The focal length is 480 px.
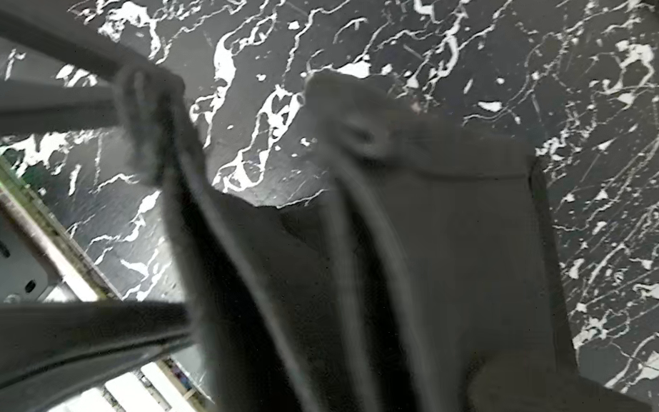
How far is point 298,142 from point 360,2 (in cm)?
10.5

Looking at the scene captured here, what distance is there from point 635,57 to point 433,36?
14.0 centimetres

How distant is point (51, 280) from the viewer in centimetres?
39.4

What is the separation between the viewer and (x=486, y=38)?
32.9 cm

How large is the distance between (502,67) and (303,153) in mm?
154

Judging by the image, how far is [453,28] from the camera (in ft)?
1.097

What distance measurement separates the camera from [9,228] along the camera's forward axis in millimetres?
399

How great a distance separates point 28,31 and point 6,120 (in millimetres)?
37

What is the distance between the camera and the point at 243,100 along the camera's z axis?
369 millimetres

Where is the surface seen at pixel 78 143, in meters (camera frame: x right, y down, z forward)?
(-0.189, -0.045, 0.398)

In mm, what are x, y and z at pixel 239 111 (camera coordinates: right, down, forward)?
(-64, -65, 369)

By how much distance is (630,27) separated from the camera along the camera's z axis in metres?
0.308

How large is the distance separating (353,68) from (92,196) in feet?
0.723

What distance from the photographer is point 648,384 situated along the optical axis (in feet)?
0.998

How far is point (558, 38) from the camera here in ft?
1.044

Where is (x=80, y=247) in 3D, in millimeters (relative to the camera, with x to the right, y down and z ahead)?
(-188, 30, 398)

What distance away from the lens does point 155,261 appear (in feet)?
1.261
